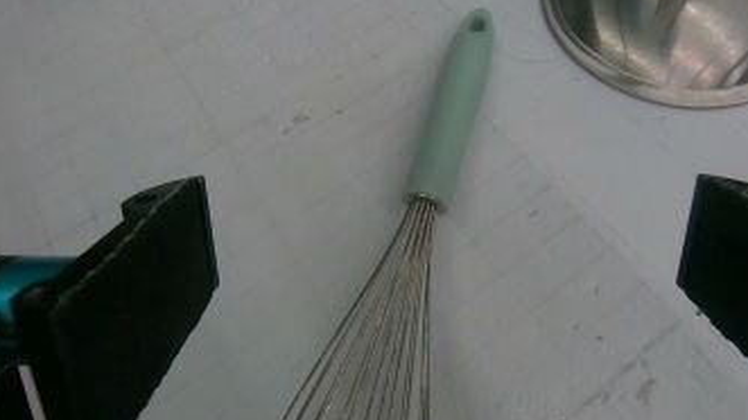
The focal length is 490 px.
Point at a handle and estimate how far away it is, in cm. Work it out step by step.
Position in the image: (464, 68)
Endpoints: (433, 101), (476, 114)
Size in the image = √((476 − 433)² + (114 − 101)²) = 45 px
Actual size ≈ 2.1 cm
Depth = focal length × actual size / size in the image = 490 × 2.1 / 45 = 22.9 cm
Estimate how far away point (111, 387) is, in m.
0.06
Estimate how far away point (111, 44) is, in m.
0.29
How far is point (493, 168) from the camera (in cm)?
23.7
